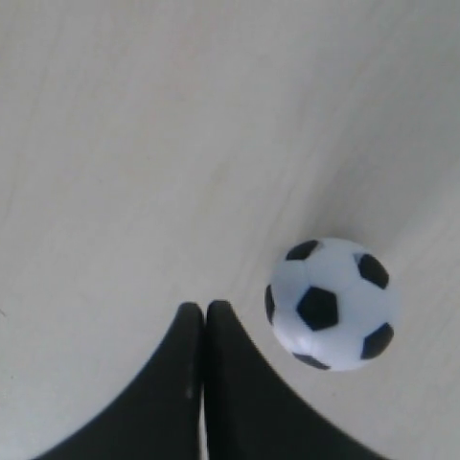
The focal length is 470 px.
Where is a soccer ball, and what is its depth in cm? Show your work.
Pixel: (330, 292)
Edges: (265, 304), (397, 304)
Apparent span = 397 - 265 = 132 px
Physical span ≈ 3.3 cm
Distance from the camera = focal length * physical span / apparent span = 470 * 3.3 / 132 = 11.8 cm
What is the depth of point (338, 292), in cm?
11.5
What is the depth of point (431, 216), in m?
0.140
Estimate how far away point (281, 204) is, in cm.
14.0
